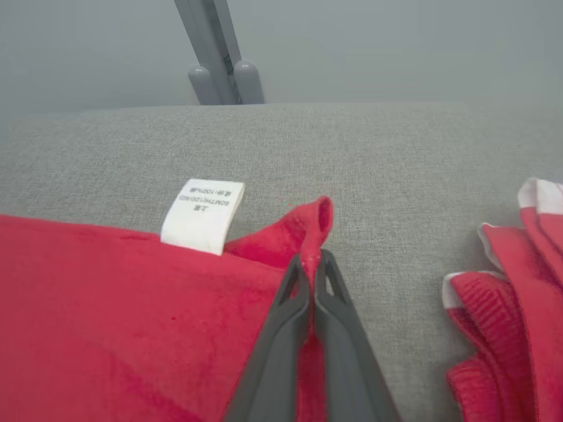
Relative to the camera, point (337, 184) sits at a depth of 7.1 inches.
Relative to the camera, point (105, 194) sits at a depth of 8.0 inches.
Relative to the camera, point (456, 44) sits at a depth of 15.8 inches.
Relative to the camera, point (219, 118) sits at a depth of 9.6 inches.
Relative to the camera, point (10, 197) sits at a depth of 8.7 inches.
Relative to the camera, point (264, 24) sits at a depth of 17.0 inches.
